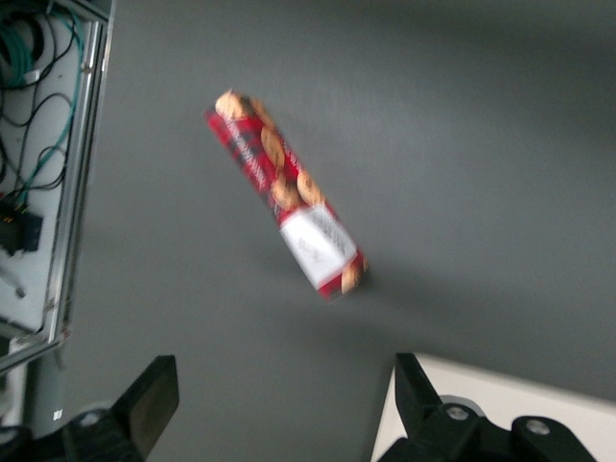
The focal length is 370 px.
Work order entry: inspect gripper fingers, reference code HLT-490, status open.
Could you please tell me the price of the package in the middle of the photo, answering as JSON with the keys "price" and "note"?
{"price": null, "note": "The price can't be told from the photo."}
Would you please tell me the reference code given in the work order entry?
HLT-490
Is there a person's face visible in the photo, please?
No, there isn't.
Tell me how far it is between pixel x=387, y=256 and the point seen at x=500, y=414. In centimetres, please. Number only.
22.0
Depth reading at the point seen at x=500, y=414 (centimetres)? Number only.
42.2
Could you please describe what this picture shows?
A red package with pictures of cookies and a white label is seen above a plain grey surface, with dark gripper fingers at the bottom, a white object in the lower right corner, and a metal frame with cables at the left.
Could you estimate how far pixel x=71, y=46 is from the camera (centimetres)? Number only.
72.2
